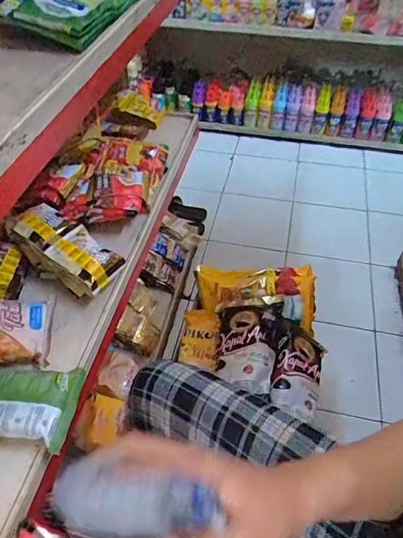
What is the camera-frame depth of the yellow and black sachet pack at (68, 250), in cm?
78.2
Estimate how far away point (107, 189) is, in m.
0.86
